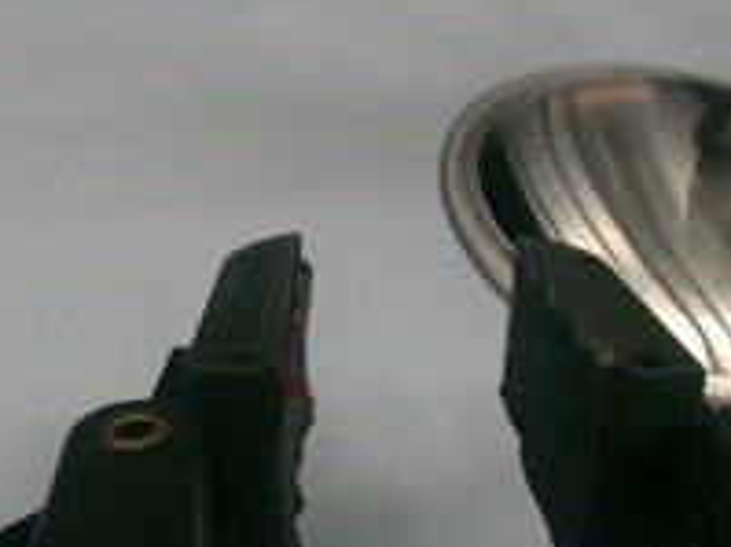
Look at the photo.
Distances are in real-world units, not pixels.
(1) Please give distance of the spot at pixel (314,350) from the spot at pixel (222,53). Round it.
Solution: Roughly 12 centimeters in a straight line.
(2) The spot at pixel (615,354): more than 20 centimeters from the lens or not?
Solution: no
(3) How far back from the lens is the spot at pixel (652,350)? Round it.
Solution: Its depth is about 8 centimeters.
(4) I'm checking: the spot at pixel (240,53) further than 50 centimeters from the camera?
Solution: no
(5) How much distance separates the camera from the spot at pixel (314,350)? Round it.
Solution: It's roughly 16 centimeters from the lens.
